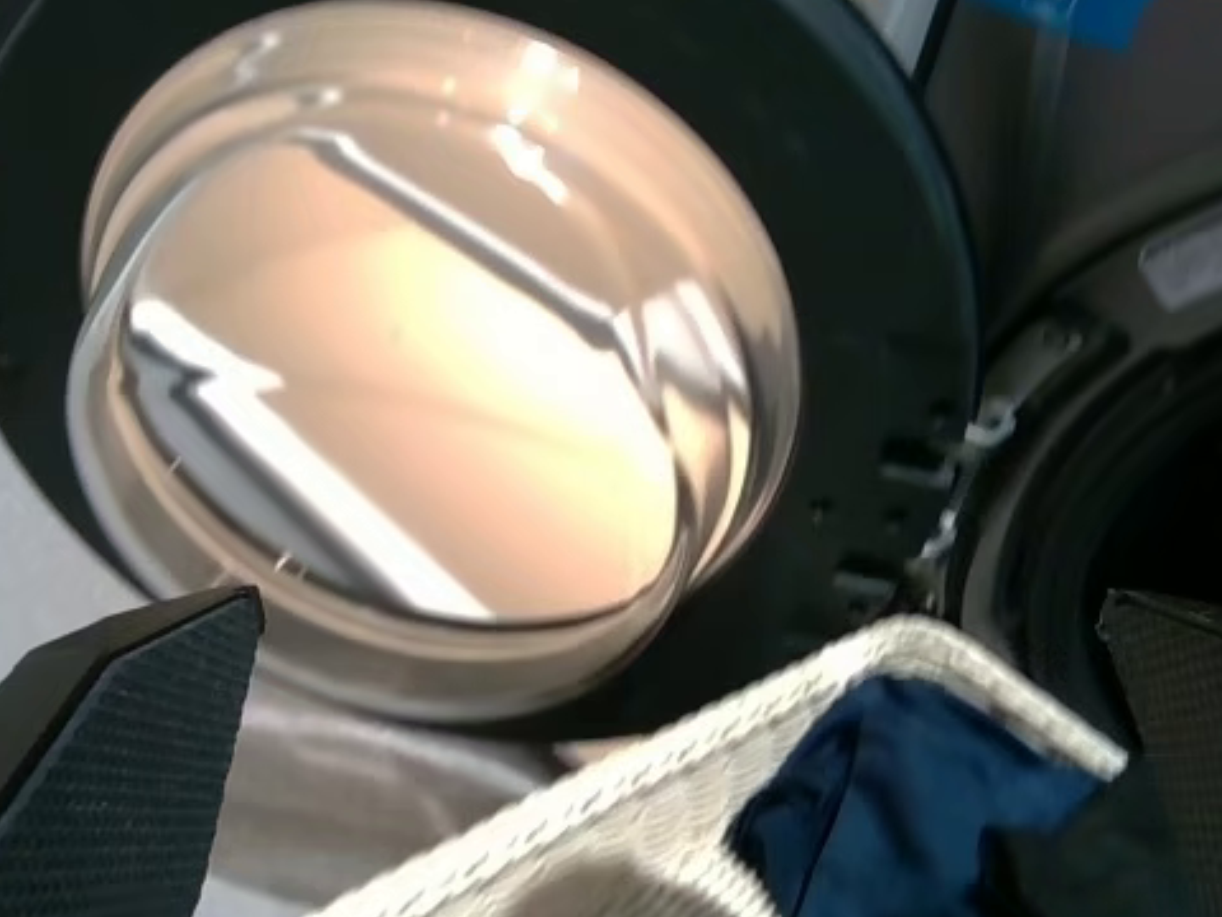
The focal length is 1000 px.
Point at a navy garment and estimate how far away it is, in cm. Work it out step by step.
Pixel: (864, 834)
Edges: (791, 751), (974, 894)
Size in the image = sqrt((974 - 791)^2 + (894 - 751)^2) = 232 px
Physical size: about 8.5 cm
Distance from the camera = focal length * physical size / size in the image = 1000 * 8.5 / 232 = 36.6 cm
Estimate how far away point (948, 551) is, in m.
0.460
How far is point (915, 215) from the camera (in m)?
0.332
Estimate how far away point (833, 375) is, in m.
0.376
